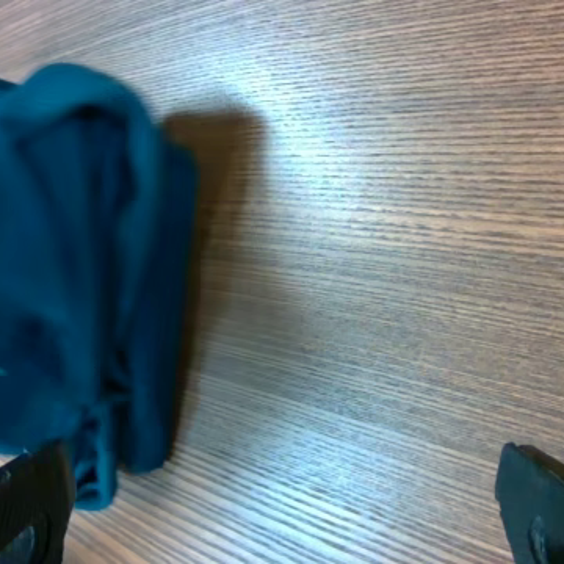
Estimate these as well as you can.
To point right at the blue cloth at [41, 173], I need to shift 0.116 metres to the left and 0.021 metres up.
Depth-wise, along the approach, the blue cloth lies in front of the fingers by 0.155 metres.
